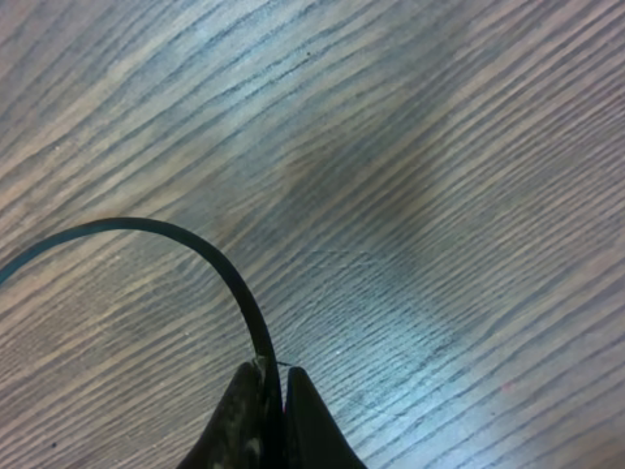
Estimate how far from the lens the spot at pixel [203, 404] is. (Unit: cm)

About 18.3 centimetres.

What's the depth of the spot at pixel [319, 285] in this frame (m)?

The depth is 0.172 metres.

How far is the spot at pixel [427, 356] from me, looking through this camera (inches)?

Maybe 7.1 inches.

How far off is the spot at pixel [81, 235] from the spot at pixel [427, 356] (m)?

0.151 metres or so.

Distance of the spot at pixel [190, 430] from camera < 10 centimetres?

No

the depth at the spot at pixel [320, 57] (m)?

Around 0.151 metres.

